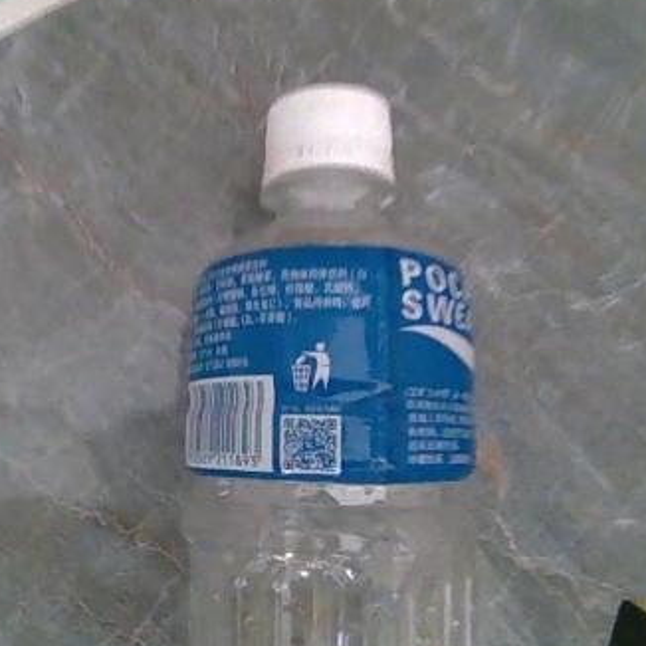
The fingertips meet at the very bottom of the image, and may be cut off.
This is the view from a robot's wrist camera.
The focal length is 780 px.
gripper lateral delta to the blue-labelled bottle: right: 0.8in
